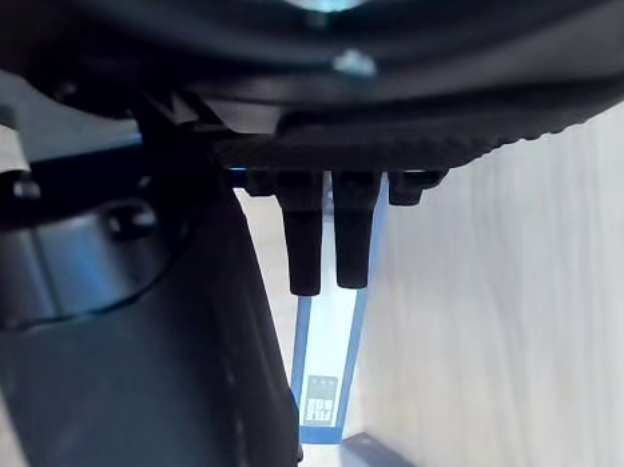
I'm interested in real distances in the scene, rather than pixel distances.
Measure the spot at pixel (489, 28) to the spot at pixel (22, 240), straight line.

~5.5 centimetres

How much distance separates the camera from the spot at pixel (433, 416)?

~39.1 centimetres

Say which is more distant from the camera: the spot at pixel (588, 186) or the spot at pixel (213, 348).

the spot at pixel (588, 186)

